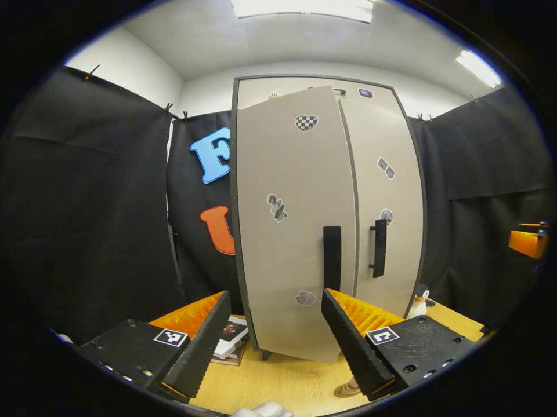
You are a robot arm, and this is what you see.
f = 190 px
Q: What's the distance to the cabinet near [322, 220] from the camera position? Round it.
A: About 0.31 m.
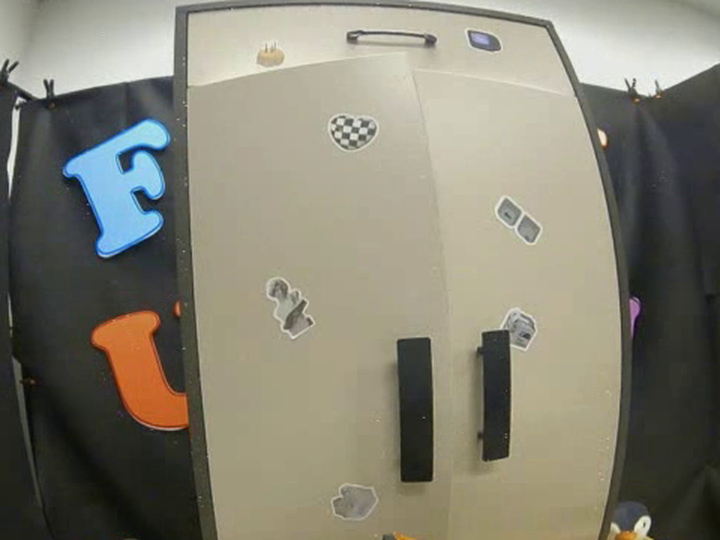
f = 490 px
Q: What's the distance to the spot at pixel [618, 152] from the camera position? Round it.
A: About 1.15 m.
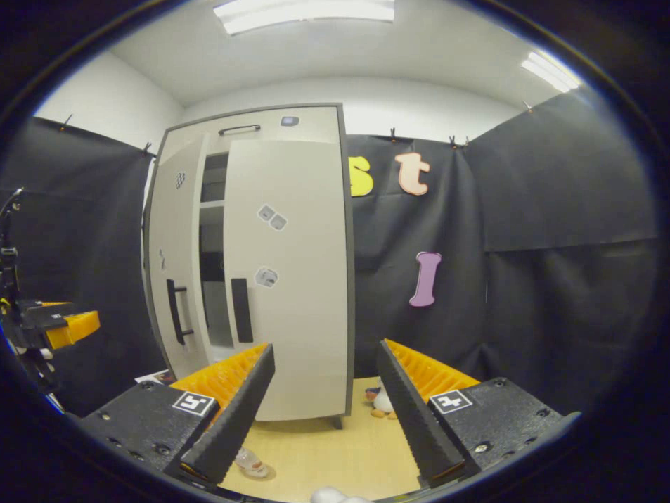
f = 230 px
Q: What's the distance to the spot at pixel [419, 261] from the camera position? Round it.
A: About 0.99 m.
